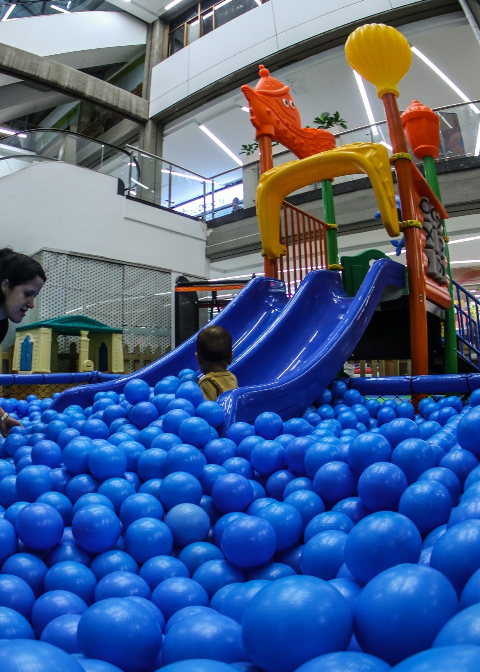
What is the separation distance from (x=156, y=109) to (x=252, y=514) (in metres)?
10.6

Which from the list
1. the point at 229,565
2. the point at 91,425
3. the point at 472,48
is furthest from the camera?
the point at 472,48

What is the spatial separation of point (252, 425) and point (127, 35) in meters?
11.3

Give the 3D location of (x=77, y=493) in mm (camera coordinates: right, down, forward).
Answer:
(-390, 373, 1336)

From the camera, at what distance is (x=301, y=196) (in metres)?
8.15

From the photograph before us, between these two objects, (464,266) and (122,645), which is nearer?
(122,645)

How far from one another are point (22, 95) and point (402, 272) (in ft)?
31.6

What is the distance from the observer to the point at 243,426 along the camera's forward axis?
1777 mm

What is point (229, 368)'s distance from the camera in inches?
105

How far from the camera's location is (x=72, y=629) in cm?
82

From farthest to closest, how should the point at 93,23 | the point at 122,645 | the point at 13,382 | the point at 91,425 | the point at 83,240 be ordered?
the point at 93,23 → the point at 83,240 → the point at 13,382 → the point at 91,425 → the point at 122,645

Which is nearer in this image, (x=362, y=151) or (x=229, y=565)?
(x=229, y=565)

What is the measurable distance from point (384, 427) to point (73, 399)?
141cm

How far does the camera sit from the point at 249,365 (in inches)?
111

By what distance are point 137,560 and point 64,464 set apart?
41 centimetres

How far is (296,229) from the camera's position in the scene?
4.77 m

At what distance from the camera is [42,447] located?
1.49 meters

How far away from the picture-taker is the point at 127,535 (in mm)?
1126

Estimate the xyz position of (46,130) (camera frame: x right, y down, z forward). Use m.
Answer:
(-2.59, -2.74, 7.20)

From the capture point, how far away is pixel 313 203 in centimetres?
813

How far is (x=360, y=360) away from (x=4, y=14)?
9.91m

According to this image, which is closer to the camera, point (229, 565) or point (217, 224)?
point (229, 565)

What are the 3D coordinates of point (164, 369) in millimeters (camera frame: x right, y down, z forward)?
(-376, 161, 2763)
